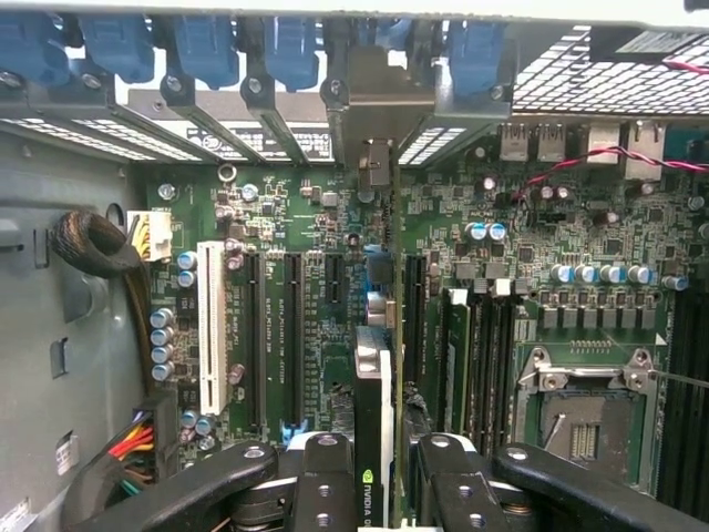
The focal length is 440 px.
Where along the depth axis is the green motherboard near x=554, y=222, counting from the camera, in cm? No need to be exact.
About 22 centimetres.

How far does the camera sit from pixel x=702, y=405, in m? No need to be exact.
About 0.23 metres.

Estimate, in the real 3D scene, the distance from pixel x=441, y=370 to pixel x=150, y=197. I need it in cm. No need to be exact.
About 17 centimetres.

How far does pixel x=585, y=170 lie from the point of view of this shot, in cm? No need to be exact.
About 21 centimetres.

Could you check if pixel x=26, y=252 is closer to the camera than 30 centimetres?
Yes.

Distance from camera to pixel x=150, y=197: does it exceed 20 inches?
No.

